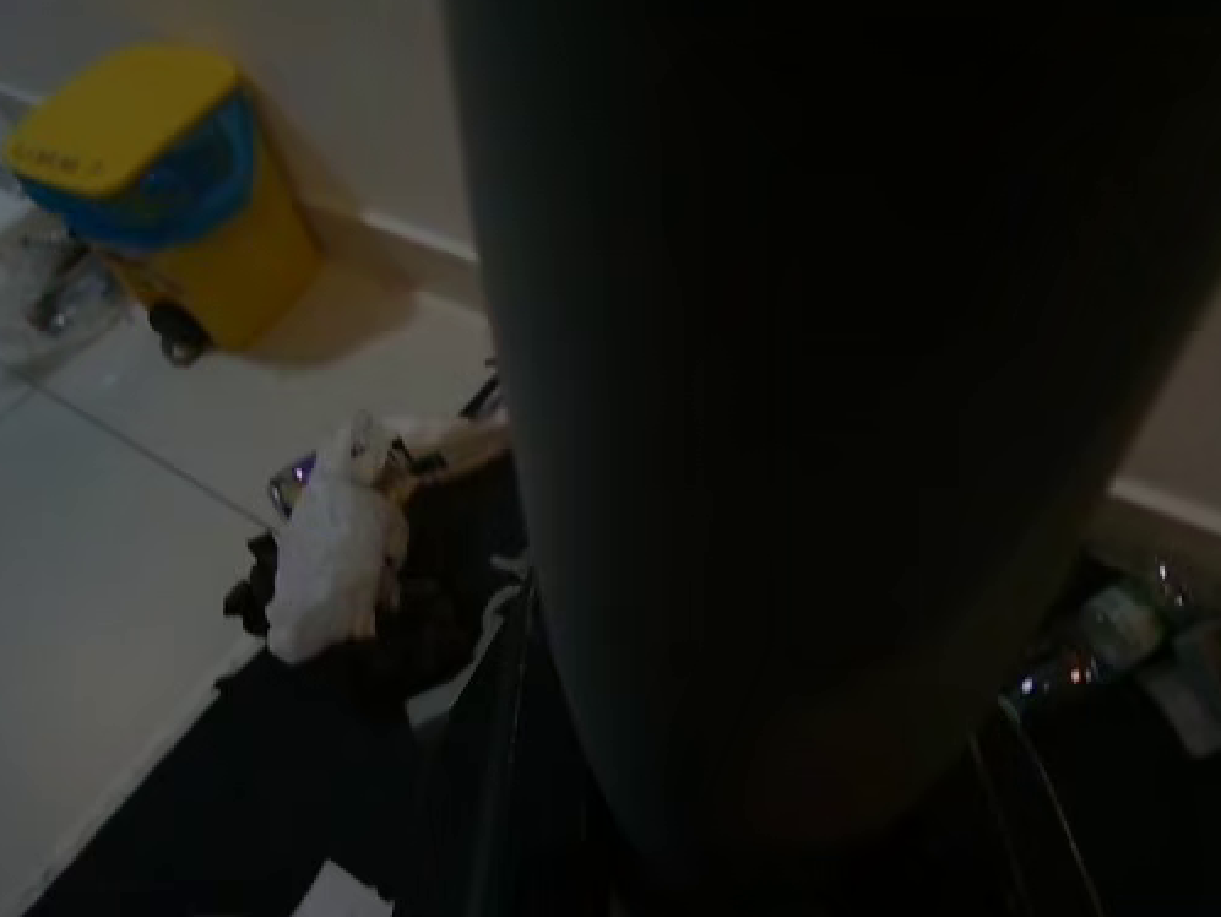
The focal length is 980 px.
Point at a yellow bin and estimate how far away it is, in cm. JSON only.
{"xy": [145, 153], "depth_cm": 78.1}
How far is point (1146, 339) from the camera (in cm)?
4.9
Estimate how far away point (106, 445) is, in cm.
87.2
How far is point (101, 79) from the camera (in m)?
0.851
